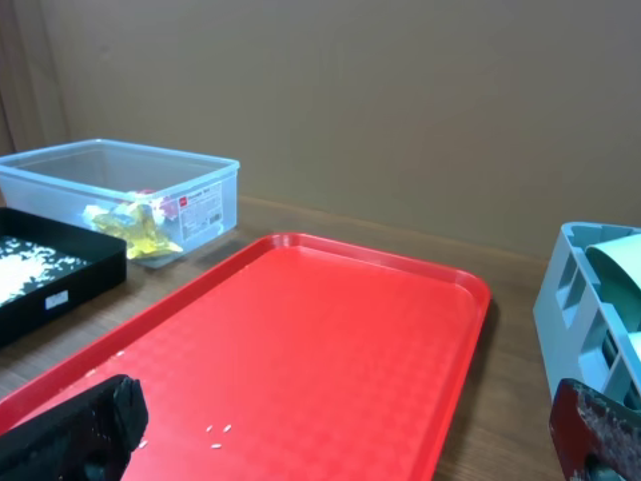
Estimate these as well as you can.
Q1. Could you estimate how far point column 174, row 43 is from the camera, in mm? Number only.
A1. 740

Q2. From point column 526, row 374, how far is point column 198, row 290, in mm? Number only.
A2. 338

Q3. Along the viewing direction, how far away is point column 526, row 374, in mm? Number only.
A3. 368

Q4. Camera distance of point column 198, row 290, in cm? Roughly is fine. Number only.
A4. 48

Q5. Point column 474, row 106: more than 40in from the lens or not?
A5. no

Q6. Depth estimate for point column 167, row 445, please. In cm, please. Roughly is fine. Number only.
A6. 31

